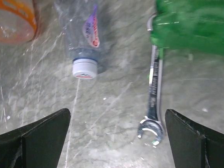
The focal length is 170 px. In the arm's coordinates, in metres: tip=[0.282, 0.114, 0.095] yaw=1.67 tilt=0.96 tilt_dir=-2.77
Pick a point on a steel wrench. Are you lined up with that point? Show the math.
Steel wrench: pixel (153, 100)
Going straight down, the gripper lands at: (142, 108)
Error right in the image ≈ 0.016 m
Error up in the image ≈ 0.010 m
Image right, in the arm's axes = (cos(yaw), sin(yaw)) = (cos(1.67), sin(1.67)) = (-0.099, 0.995)
Image up, in the arm's axes = (-sin(yaw), cos(yaw)) = (-0.995, -0.099)
Move = error right × image right + error up × image up = 0.016 × (-0.099, 0.995) + 0.010 × (-0.995, -0.099) = (-0.012, 0.015) m
New position = tip + move = (0.282, 0.114) + (-0.012, 0.015) = (0.270, 0.129) m
Length of the move = √((-0.012)² + 0.015²) = 0.019 m
Lined up (within 0.02 m)? 0.019 < 0.02, so yes
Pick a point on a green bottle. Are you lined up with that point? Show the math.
Green bottle: pixel (219, 25)
Going straight down, the gripper lands at: (142, 108)
Error right in the image ≈ 0.087 m
Error up in the image ≈ 0.081 m
Image right, in the arm's axes = (cos(yaw), sin(yaw)) = (cos(1.67), sin(1.67)) = (-0.099, 0.995)
Image up, in the arm's axes = (-sin(yaw), cos(yaw)) = (-0.995, -0.099)
Move = error right × image right + error up × image up = 0.087 × (-0.099, 0.995) + 0.081 × (-0.995, -0.099) = (-0.089, 0.079) m
New position = tip + move = (0.282, 0.114) + (-0.089, 0.079) = (0.193, 0.193) m
Length of the move = √((-0.089)² + 0.079²) = 0.119 m
Lined up (within 0.02 m)? 0.119 ≥ 0.02, so no
